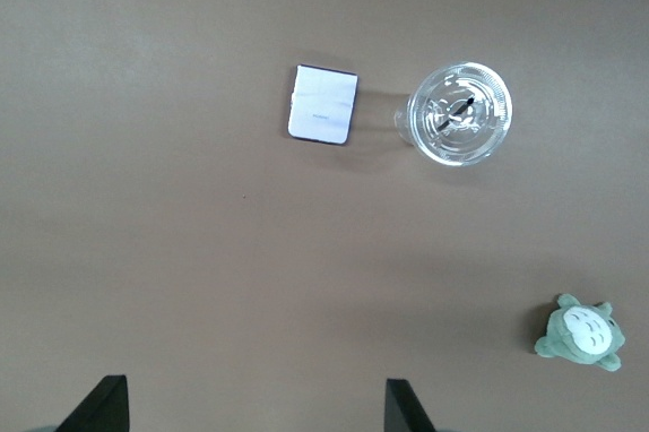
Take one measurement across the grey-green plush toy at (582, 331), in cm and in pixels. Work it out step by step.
Actual size ≈ 7.4 cm
Endpoints: (576, 361), (588, 305)
Size in pixels = √((588 - 576)² + (361 - 305)²) = 57 px
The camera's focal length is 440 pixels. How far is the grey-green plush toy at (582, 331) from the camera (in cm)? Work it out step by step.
Depth = focal length × actual size / size in pixels = 440 × 7.4 / 57 = 57.1 cm
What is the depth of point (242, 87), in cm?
54.8
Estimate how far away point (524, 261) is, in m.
0.60
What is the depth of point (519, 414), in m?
0.65
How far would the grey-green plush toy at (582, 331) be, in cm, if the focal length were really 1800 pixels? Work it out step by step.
Depth = focal length × actual size / size in pixels = 1800 × 7.4 / 57 = 233.7 cm
